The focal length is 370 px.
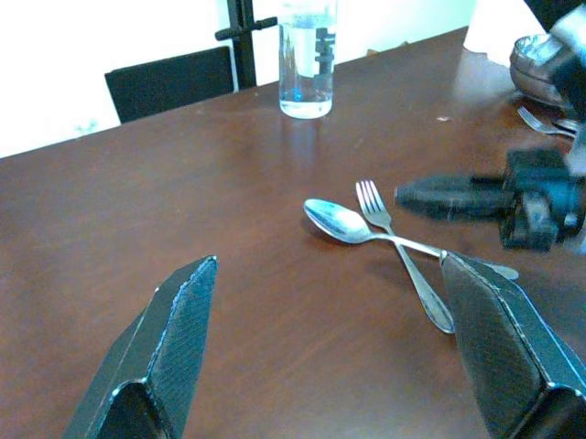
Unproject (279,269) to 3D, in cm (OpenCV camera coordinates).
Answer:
(-1.3, 4.3, 31.1)

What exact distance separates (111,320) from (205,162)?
0.214 meters

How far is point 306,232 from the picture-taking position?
34.4cm

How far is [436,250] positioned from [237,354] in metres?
0.190

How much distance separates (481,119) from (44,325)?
554 mm

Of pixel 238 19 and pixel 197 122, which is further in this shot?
pixel 238 19

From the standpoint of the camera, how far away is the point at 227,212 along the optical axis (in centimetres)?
36.5

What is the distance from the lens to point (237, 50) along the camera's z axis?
45.04 inches

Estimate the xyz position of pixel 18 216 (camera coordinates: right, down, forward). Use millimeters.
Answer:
(-275, -2, 362)

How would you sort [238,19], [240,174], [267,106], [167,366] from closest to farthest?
[167,366] → [240,174] → [267,106] → [238,19]

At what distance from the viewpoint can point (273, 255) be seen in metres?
0.322

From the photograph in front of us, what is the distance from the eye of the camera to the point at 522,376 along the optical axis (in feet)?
0.227

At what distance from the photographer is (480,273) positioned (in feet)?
0.301

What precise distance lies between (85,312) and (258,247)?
0.478 feet

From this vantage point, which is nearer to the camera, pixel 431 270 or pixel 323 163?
pixel 431 270

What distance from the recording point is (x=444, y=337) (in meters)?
0.262

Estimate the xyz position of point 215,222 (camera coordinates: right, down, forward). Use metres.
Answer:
(-0.076, 0.004, 0.354)

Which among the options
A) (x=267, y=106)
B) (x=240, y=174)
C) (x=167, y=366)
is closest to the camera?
(x=167, y=366)

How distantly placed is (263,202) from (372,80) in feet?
1.143

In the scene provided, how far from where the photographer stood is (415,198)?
0.262 meters

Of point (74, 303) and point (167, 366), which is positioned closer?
point (167, 366)

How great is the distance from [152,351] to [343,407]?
194 mm

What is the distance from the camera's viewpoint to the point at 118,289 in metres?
0.297
